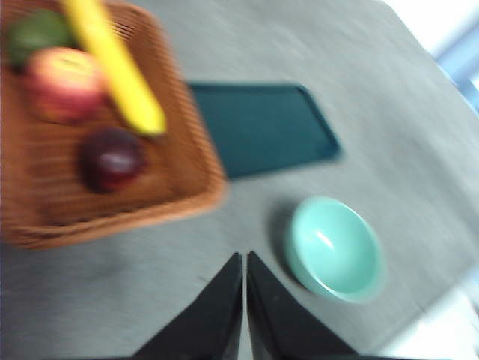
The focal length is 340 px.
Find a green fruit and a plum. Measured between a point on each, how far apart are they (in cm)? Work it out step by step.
Green fruit: pixel (38, 34), depth: about 34.5 cm
Plum: pixel (114, 158), depth: about 30.4 cm
Difference across the image: about 15.9 cm
Depth difference = 34.5 - 30.4 = 4.1 cm
Total distance = sqrt(difference across the image^2 + depth difference^2) = sqrt(15.9^2 + 4.1^2) = 16.4 cm
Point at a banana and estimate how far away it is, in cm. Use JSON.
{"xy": [113, 64], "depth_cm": 37.9}
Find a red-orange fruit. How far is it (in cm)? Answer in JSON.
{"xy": [63, 83], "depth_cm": 31.5}
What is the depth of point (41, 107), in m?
0.33
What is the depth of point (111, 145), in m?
0.31
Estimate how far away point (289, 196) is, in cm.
47.1
